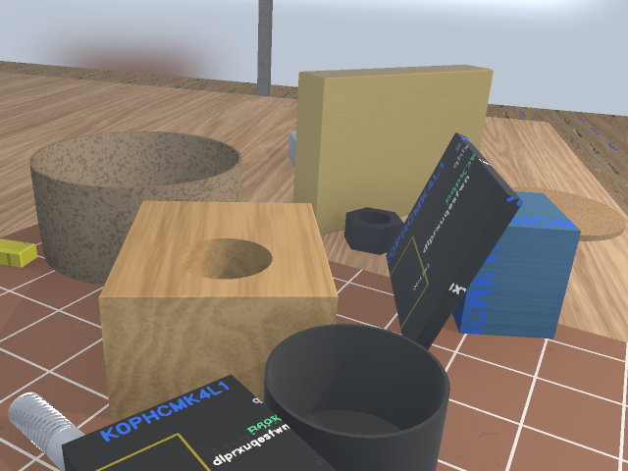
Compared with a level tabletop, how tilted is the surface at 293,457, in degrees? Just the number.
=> 0
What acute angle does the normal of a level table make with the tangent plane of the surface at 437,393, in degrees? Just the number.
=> 0
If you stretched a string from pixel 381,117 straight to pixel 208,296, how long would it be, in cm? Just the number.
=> 21.5
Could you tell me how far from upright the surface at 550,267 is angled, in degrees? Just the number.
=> 0
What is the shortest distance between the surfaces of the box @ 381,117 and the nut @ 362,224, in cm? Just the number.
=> 0.8
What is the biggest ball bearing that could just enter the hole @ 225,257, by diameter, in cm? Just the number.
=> 3.6
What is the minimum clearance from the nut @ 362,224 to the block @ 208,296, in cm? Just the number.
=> 6.6
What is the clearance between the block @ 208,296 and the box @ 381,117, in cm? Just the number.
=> 7.7
